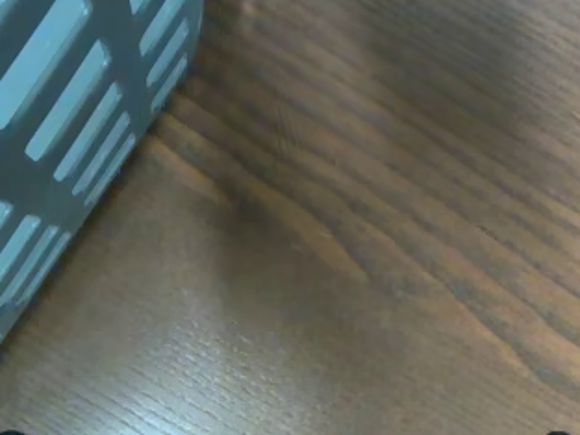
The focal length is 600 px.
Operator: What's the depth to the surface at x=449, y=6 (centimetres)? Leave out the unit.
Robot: 26.3
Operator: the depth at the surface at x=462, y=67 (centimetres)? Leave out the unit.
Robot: 25.8
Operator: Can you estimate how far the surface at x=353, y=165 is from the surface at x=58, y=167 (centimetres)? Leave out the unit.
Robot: 11.9
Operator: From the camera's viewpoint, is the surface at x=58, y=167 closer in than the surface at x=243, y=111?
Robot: Yes.
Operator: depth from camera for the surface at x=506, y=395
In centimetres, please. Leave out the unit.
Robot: 23.5
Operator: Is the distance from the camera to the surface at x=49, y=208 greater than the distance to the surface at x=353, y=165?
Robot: No.
